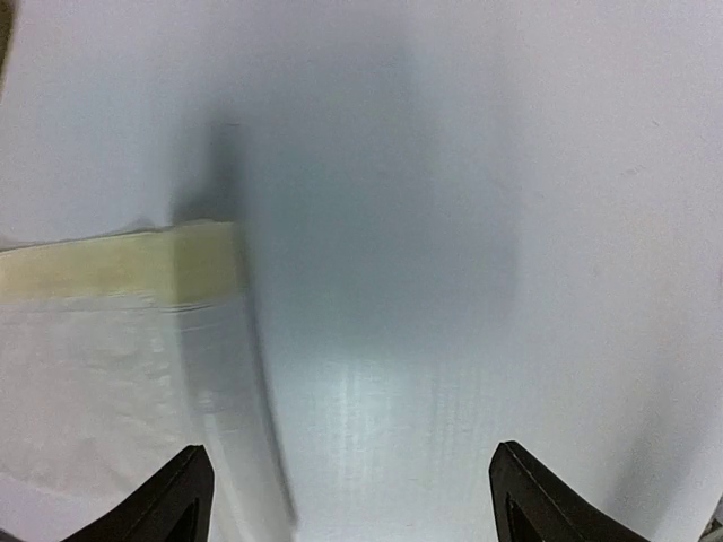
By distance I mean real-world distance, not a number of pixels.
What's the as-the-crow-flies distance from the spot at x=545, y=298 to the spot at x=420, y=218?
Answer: Around 2.7 inches
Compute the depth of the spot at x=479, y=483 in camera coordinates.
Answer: Around 6.9 inches
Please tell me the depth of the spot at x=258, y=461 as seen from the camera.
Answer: Around 6.9 inches
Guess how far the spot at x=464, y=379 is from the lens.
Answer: Around 6.6 inches
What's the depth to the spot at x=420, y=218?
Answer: Around 6.3 inches
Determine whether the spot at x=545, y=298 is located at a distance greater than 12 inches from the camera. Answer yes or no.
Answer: No
